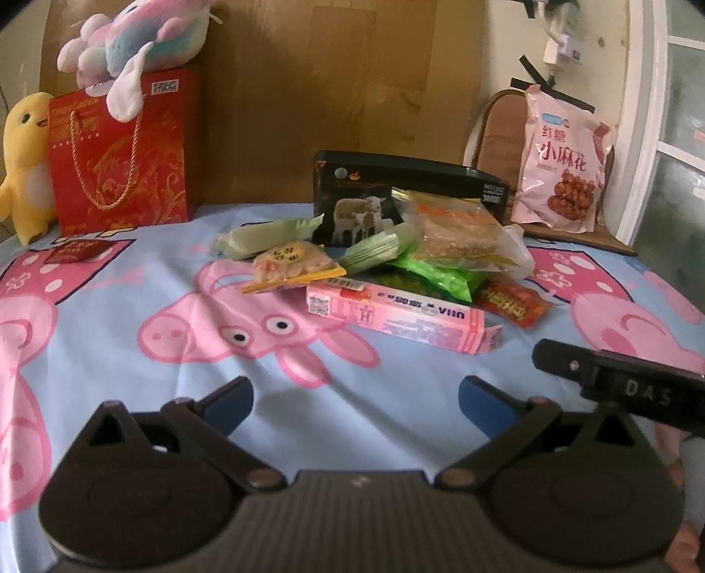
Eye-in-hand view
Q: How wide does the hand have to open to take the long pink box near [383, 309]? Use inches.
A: 1.1 inches
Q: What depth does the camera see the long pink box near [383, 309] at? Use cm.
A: 19.9 centimeters
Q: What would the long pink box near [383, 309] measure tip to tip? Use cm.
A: 12.2 centimeters
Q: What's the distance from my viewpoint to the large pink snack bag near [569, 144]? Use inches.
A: 15.3 inches
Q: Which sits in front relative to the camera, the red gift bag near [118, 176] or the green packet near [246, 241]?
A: the green packet
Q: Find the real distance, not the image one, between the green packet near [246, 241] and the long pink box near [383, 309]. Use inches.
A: 4.7 inches
